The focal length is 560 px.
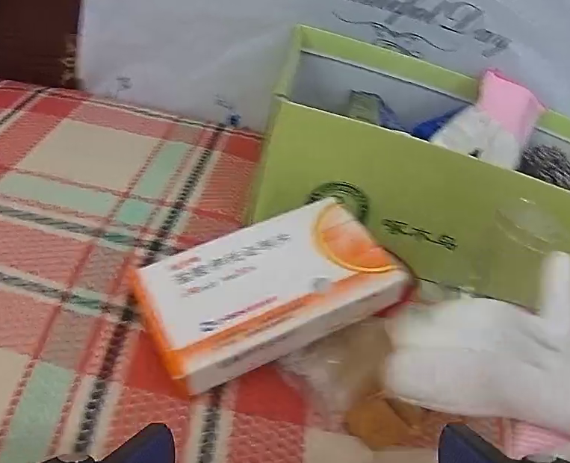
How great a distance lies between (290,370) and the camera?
0.251m

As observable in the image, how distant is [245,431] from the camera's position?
0.225m

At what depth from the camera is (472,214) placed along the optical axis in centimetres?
30.3

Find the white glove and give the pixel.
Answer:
[506, 363]

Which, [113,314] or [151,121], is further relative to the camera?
[151,121]

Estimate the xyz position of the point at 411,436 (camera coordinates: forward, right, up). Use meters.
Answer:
(0.238, 0.058, -0.093)

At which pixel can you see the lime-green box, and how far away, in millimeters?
(462,232), 312 millimeters

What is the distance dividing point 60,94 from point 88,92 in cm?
2.9

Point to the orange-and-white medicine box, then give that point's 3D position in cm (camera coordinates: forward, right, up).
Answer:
(269, 299), at (24.5, -0.7, -3.0)

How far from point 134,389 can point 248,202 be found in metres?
0.157

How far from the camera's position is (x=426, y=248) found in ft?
1.053

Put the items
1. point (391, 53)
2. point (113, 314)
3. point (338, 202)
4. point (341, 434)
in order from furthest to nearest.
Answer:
point (391, 53) → point (338, 202) → point (113, 314) → point (341, 434)

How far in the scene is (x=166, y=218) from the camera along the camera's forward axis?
1.048 ft

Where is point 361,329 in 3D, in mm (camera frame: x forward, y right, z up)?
(263, 37, -47)

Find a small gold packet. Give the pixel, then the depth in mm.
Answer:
[376,415], 233 mm

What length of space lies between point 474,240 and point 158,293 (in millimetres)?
182

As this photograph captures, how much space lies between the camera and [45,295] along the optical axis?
0.833ft

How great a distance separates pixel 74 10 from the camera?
0.405 m

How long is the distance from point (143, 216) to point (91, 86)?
0.624 ft

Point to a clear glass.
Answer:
(525, 247)

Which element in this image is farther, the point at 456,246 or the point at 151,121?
the point at 151,121

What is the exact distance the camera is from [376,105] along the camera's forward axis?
15.42 inches
